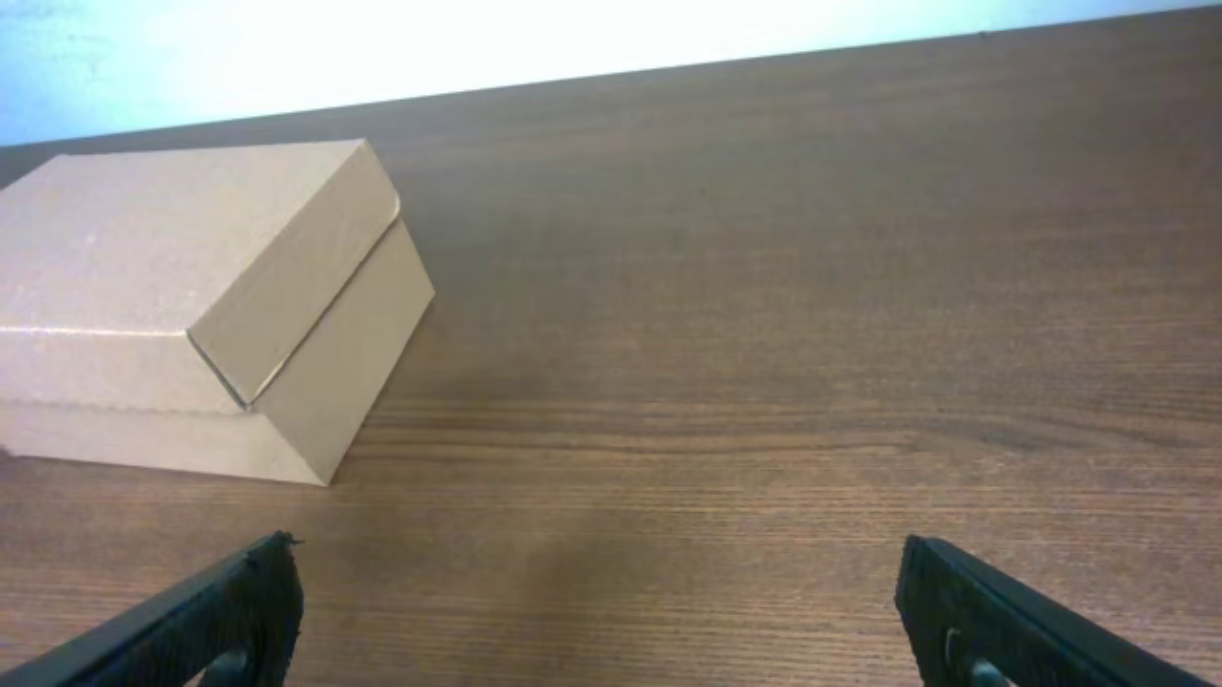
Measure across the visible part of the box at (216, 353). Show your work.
Real span ≈ 15.9 cm
Edge pixels: (216, 149), (216, 472)
Apparent span = 472 - 149 = 323 px
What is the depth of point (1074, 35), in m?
0.490
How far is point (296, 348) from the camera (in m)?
0.258
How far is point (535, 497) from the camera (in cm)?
26.0
